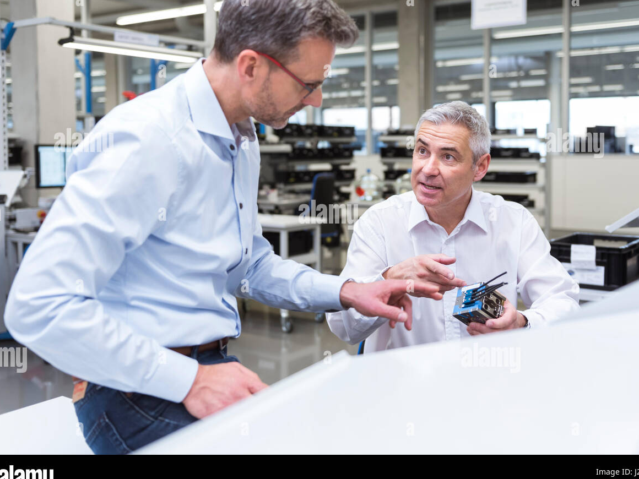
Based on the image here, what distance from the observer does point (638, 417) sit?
0.62m

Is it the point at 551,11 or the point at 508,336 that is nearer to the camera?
the point at 508,336

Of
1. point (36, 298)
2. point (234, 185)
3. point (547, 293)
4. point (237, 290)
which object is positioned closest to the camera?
point (36, 298)

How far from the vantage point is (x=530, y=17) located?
10848 mm

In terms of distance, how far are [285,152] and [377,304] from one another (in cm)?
707

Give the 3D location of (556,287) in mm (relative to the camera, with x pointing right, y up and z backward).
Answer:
(742, -149, -2017)

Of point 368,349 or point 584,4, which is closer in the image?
point 368,349

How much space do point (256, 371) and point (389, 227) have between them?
223 centimetres

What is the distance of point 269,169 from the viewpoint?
828 centimetres

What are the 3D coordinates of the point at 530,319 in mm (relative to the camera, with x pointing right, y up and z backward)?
(615, -234, -1880)

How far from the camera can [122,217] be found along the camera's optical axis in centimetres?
109

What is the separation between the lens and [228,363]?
117cm

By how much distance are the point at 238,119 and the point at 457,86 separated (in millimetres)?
10876

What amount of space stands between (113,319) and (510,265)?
1.42 metres

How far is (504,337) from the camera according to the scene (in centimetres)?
77

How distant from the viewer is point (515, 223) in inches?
84.0

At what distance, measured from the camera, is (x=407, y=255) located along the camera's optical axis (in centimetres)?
216

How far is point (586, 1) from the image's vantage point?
405 inches

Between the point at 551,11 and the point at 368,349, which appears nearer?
the point at 368,349

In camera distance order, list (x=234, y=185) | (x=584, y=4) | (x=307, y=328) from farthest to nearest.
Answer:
(x=584, y=4) > (x=307, y=328) > (x=234, y=185)

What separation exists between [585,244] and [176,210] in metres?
2.79

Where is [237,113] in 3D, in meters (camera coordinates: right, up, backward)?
(-0.17, 0.26, -1.33)

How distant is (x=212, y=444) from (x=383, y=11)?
12469 millimetres
